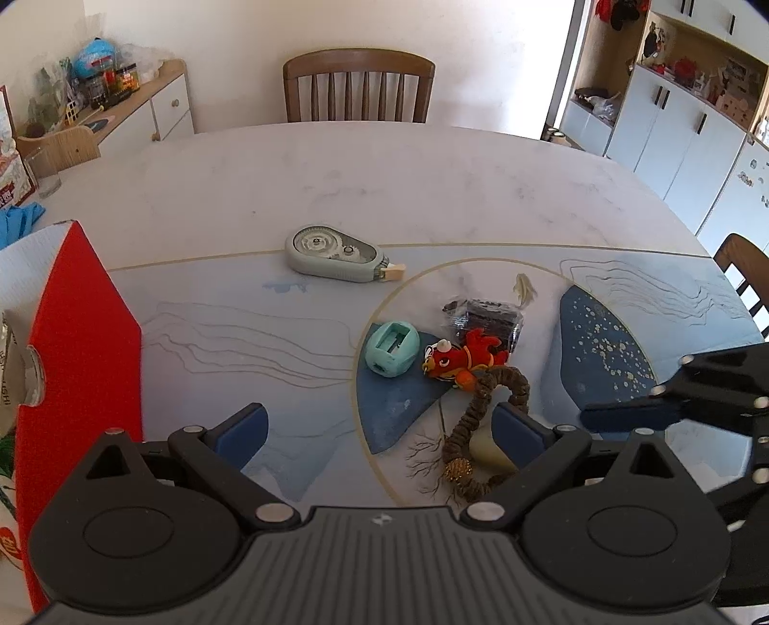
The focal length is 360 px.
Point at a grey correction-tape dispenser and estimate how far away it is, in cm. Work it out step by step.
Location: (332, 253)
Edges: (285, 246), (390, 262)
Apparent size = √((390 - 285)² + (262 - 246)²) = 106 px
Physical size ≈ 8.3 cm
Depth = focal length × physical size / apparent size = 360 × 8.3 / 106 = 28.2 cm
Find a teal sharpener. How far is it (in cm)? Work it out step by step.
Location: (392, 348)
Edges: (376, 373), (408, 322)
Apparent size = √((408 - 376)² + (373 - 322)²) = 60 px
Physical size ≈ 3.8 cm
Depth = focal length × physical size / apparent size = 360 × 3.8 / 60 = 22.8 cm
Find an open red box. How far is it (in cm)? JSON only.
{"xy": [81, 336], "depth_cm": 13.5}
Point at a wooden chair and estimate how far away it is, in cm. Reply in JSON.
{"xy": [358, 62], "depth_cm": 83.9}
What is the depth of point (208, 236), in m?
0.298
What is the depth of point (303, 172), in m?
0.374
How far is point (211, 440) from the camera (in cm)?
9.4
